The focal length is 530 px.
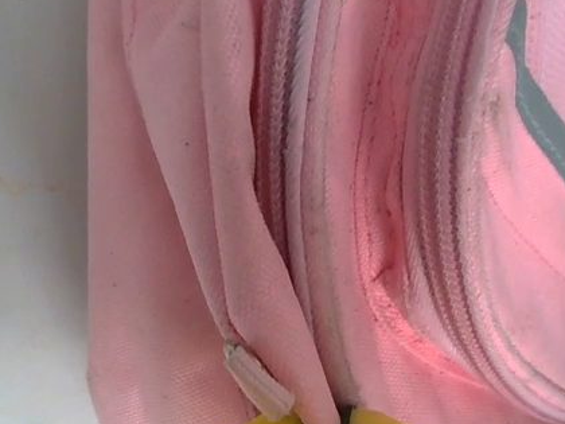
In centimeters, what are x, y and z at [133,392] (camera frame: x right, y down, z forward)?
(-3.7, 4.5, 13.3)

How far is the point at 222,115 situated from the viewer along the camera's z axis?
0.302 feet

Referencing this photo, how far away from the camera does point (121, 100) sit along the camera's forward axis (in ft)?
0.464

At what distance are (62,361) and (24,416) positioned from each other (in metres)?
0.018

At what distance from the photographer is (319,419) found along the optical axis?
0.079m

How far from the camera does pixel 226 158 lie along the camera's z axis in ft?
0.300

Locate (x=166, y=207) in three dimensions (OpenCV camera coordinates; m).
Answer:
(-0.029, -0.001, 0.138)

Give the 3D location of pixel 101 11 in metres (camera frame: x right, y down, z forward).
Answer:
(-0.047, -0.052, 0.145)

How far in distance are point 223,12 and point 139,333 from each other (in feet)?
0.266

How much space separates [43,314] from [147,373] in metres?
0.042

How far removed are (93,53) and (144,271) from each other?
60 millimetres

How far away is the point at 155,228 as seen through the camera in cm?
13.8

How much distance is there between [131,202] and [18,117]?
40 millimetres

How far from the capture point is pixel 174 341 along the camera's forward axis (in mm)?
134

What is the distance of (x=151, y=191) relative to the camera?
0.455 ft

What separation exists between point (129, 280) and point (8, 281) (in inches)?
1.48

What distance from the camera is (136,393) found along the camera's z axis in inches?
5.23

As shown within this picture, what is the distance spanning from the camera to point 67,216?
157 mm
